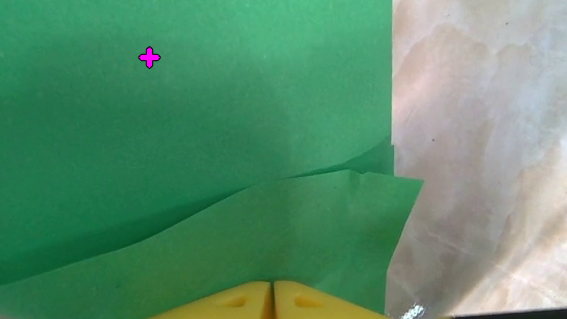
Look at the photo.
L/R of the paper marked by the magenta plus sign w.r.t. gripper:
left
